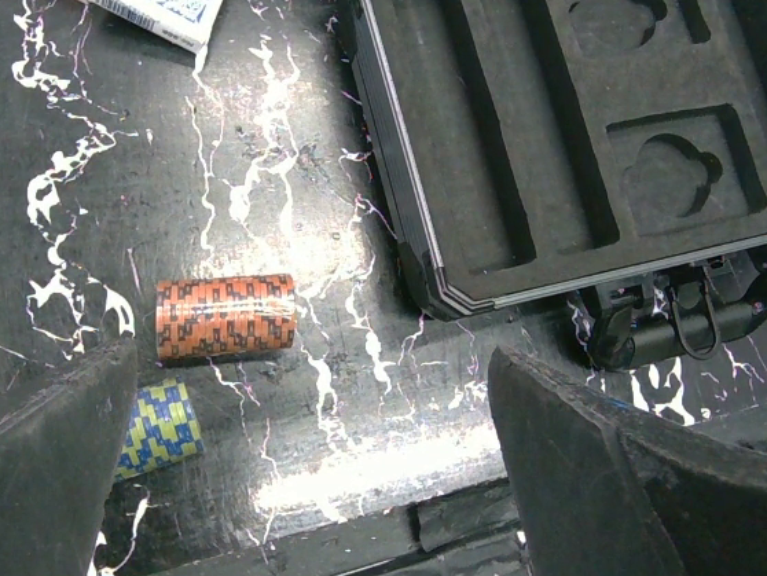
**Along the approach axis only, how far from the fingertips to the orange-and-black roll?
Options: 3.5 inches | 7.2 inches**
3.5 inches

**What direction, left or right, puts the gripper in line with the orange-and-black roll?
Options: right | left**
left

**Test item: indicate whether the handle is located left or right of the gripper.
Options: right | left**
right

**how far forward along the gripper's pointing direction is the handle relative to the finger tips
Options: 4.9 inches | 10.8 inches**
4.9 inches

